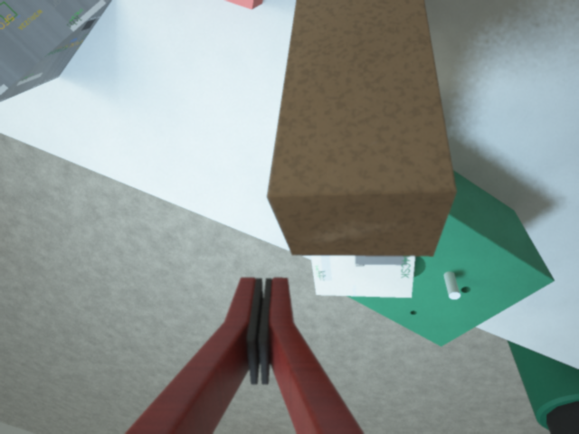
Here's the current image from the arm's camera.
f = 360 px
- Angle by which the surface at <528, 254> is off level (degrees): 90
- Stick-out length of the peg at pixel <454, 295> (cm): 1.6
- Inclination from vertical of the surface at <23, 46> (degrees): 51
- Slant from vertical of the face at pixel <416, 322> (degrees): 90
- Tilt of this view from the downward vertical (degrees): 38
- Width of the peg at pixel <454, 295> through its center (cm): 0.6
